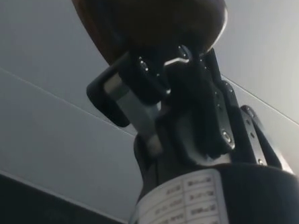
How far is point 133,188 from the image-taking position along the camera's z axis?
72.65 inches

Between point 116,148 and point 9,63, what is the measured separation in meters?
0.551

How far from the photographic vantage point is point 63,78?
1.486 meters

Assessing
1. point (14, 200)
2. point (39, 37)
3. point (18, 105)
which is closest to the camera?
point (39, 37)

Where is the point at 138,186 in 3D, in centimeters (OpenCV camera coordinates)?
(-5.1, 33.7, 184.1)

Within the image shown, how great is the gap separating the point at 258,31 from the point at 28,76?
2.764ft

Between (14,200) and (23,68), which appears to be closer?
(23,68)

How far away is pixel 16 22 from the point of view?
4.420 feet

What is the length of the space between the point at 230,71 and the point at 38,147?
32.02 inches

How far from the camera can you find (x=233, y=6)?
141.7 cm

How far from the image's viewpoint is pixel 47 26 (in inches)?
54.00

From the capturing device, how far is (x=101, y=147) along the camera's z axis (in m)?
1.683

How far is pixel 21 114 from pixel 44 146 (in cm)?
17.2

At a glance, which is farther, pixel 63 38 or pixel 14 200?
pixel 14 200

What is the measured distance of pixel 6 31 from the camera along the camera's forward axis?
4.461 feet

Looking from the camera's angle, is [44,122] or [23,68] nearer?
[23,68]

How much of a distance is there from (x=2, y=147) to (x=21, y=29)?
1.652ft

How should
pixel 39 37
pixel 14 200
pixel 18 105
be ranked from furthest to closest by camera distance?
pixel 14 200 > pixel 18 105 > pixel 39 37

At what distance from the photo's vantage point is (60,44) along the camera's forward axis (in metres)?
1.414

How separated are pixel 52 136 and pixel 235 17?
830mm

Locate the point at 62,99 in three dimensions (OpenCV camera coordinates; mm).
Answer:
(-329, -47, 1533)

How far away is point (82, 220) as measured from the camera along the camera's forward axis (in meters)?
1.790

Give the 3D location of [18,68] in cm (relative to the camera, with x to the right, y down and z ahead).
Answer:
(-46.3, -15.6, 143.7)
